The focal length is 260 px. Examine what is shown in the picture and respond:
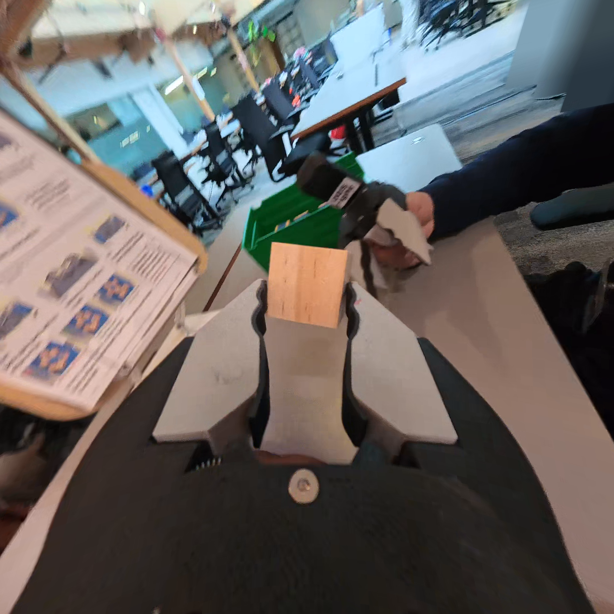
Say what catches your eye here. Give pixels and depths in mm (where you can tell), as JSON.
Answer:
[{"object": "green bin", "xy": [292, 222]}, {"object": "plain wooden cube", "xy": [307, 279], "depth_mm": 127}, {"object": "grey table", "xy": [448, 332], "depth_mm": 315}]

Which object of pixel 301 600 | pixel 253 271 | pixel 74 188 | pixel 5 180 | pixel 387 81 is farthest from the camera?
pixel 387 81

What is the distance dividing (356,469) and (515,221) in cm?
179.5

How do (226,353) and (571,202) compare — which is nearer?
(226,353)

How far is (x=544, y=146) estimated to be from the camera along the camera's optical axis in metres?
0.365

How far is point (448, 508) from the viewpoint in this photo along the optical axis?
0.154 ft

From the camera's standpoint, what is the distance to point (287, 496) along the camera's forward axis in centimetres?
4.9

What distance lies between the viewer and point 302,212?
0.657 metres

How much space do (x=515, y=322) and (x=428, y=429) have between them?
0.304m

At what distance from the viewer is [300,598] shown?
0.124ft

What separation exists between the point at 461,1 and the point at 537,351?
6.914 metres

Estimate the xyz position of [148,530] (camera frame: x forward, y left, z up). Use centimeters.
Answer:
(4.4, 2.7, -3.8)

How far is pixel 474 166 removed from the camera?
1.262ft

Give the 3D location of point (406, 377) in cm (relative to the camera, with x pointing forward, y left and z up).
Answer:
(7.8, -3.0, -2.1)

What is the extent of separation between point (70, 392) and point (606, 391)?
0.643 metres

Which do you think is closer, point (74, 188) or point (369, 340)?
point (369, 340)

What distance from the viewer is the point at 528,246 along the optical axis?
4.100ft

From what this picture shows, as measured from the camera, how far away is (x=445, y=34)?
15.557 feet
